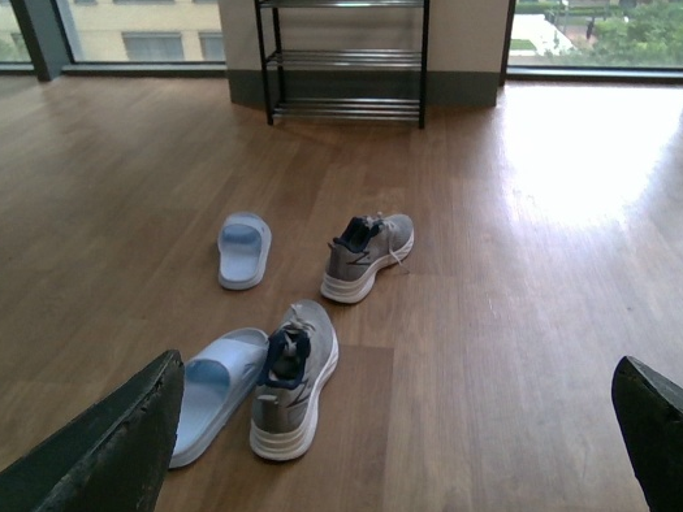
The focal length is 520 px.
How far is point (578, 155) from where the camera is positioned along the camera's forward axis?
1425 mm

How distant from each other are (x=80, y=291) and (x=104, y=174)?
20.88 inches

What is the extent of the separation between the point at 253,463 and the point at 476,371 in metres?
0.346

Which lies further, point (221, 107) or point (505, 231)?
point (221, 107)

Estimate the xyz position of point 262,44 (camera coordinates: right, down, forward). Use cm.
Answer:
(-26.0, -69.6, 170.2)

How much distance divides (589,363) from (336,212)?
0.625m

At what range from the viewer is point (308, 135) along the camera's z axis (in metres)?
1.610

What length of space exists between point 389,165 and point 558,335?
721 mm

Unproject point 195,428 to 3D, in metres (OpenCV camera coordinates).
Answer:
(-0.184, 0.218, 0.659)

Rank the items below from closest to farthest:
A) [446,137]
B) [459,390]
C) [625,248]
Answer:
[459,390], [625,248], [446,137]

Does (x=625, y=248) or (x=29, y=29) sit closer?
(x=625, y=248)

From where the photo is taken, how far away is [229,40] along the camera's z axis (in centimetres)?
178.2

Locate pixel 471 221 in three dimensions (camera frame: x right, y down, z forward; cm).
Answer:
(28.7, -7.6, 113.3)

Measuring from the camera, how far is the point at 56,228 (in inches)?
45.82

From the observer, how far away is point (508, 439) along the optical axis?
672 mm

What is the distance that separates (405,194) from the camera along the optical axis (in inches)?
49.48

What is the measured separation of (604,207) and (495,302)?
0.470 metres

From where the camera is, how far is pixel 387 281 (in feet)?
3.141

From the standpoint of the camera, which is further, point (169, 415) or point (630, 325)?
point (630, 325)

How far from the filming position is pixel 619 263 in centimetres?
98.6

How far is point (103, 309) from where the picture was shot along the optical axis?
0.927 metres

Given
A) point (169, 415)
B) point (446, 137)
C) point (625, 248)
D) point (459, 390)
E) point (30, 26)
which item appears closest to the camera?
point (169, 415)

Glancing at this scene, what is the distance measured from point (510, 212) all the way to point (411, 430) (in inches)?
25.58
